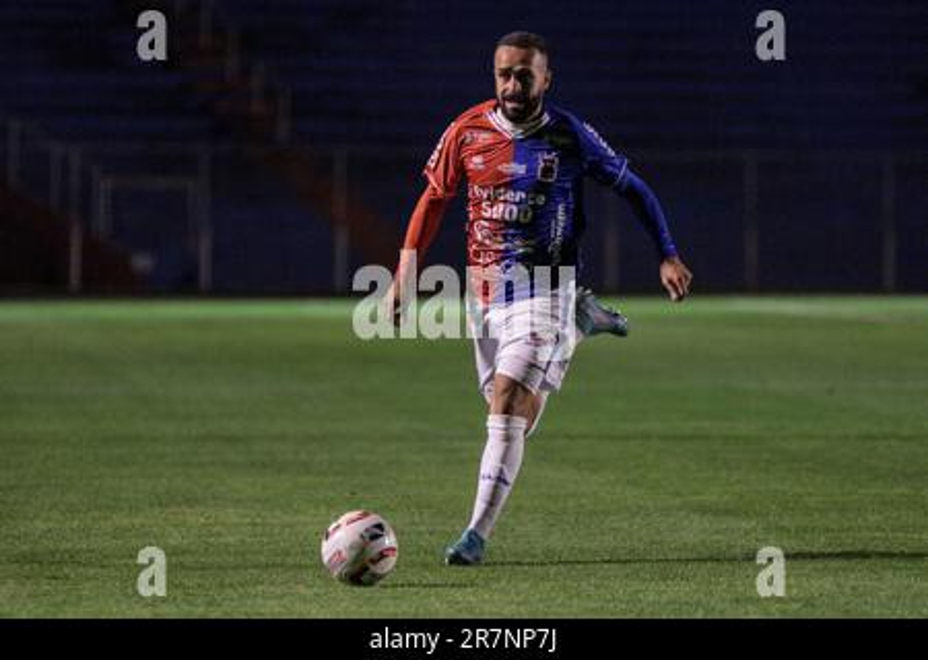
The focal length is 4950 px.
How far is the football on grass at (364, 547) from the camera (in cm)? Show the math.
Endpoints: (320, 547), (398, 547)
Actual size ≈ 28.5 cm
Size in the image = 398 − 320 = 78 px
Depth = focal length × actual size / size in the image = 4950 × 28.5 / 78 = 1808.7 cm
